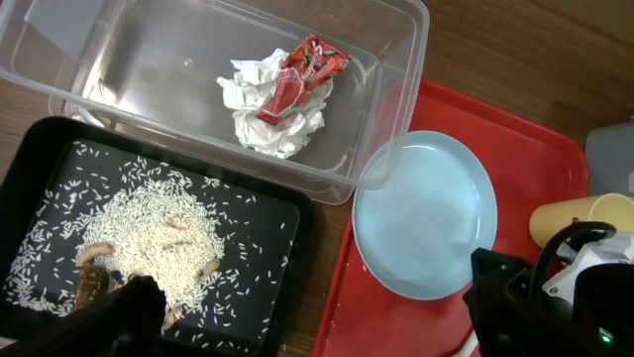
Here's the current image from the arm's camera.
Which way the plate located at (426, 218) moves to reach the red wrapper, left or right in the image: left.
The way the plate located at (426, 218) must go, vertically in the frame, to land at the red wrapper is up.
